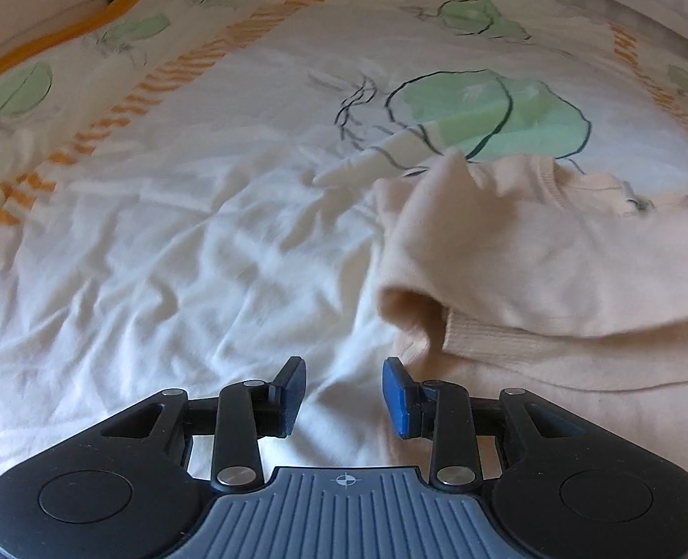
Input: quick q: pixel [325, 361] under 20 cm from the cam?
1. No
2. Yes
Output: 2.
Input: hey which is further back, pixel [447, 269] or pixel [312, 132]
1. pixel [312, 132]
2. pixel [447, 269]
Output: 1.
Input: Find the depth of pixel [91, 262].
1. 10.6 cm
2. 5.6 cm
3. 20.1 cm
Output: 3.
